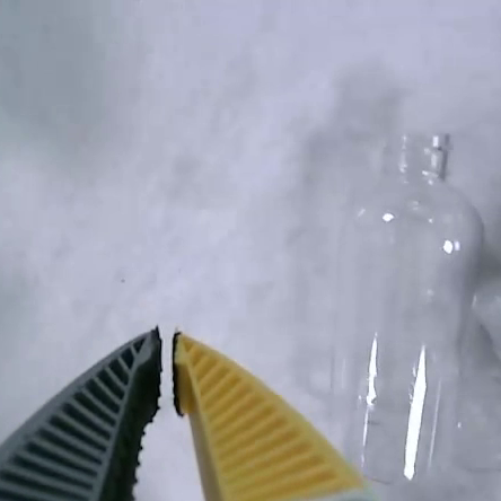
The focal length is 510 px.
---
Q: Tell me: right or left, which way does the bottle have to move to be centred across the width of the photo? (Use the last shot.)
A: Left
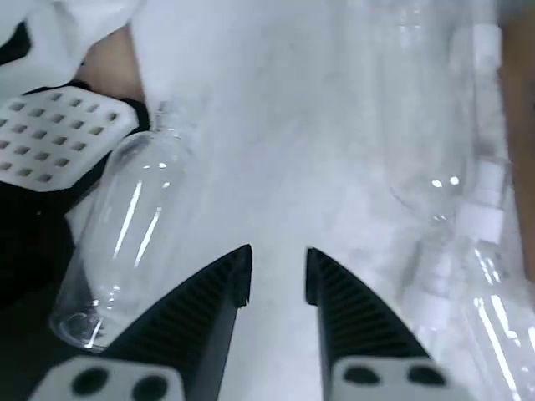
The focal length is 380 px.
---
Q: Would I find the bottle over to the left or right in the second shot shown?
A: Left
